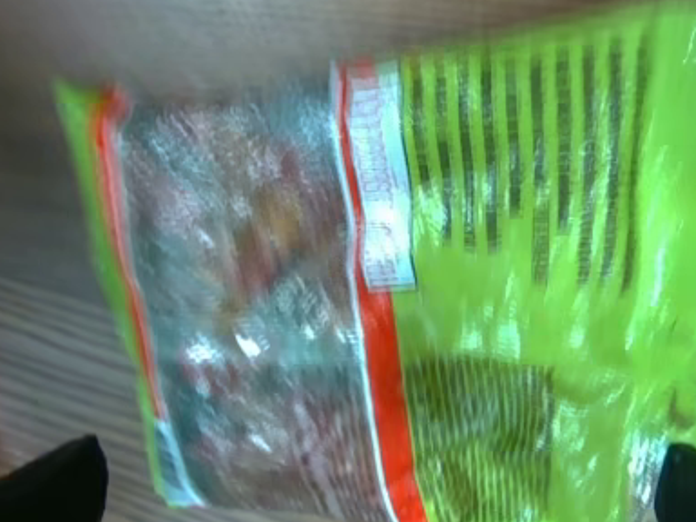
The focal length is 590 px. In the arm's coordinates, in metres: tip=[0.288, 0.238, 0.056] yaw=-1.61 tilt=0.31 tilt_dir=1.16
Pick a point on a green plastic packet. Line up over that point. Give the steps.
Green plastic packet: pixel (541, 218)
Where the gripper would land: (446, 329)
Gap right in the image ≈ 0.020 m
Gap up in the image ≈ 0.029 m
Image right, in the arm's axes = (cos(yaw), sin(yaw)) = (cos(-1.61), sin(-1.61)) = (-0.039, -0.999)
Image up, in the arm's axes = (-sin(yaw), cos(yaw)) = (0.999, -0.039)
Move = gap right × image right + gap up × image up = 0.020 × (-0.039, -0.999) + 0.029 × (0.999, -0.039) = (0.028, -0.021) m
Target = tip + move = (0.288, 0.238) + (0.028, -0.021) = (0.316, 0.217) m
Distance to move = √(0.028² + (-0.021)²) = 0.035 m
Already lined up (within 0.02 m)? 0.035 ≥ 0.02, so no
